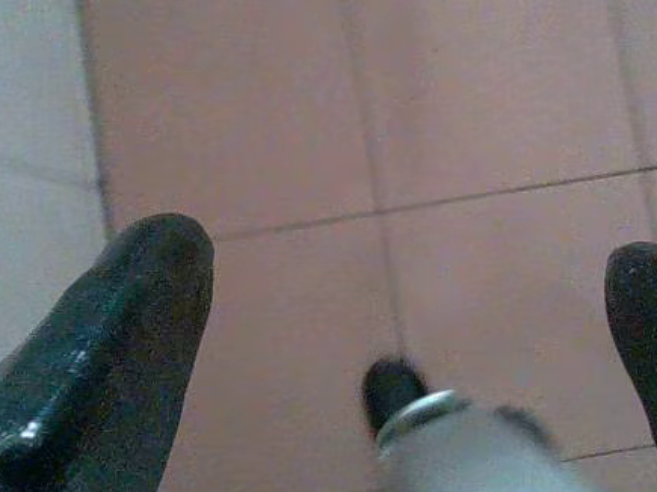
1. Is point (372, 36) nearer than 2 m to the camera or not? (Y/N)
Y
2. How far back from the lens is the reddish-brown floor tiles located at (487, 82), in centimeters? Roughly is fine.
66 cm
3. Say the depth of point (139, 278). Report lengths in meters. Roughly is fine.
0.08 m
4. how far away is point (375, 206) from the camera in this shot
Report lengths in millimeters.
667 mm
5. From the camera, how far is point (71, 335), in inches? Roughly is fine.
3 in
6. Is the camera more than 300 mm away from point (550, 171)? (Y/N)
Y
